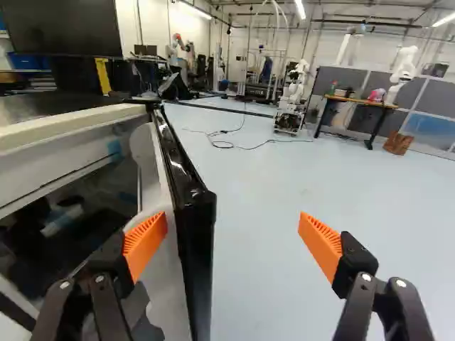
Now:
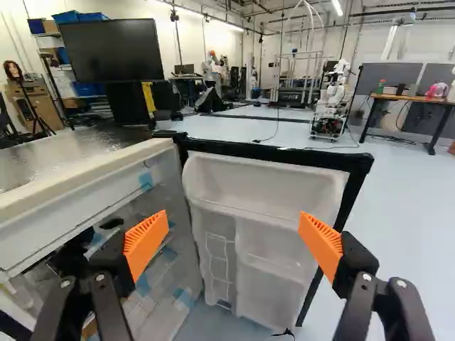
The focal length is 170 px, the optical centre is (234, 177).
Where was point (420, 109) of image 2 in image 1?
[363, 110]
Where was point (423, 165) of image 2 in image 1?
[363, 160]
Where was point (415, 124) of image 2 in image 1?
[358, 124]
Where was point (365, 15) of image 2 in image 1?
[325, 22]
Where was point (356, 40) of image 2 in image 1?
[316, 43]
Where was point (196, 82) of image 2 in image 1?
[159, 65]
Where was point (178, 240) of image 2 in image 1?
hidden
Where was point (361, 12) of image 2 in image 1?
[321, 18]
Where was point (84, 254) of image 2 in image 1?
[41, 231]
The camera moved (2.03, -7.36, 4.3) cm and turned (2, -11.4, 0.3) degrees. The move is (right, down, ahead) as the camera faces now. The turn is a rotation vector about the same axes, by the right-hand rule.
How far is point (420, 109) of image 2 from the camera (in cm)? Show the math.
In image 1: (363, 110)
Lens distortion: too large to triangulate
Estimated depth ~ 260.2 cm
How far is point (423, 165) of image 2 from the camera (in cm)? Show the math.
In image 1: (363, 160)
Lens distortion: too large to triangulate
Estimated depth ~ 209.0 cm
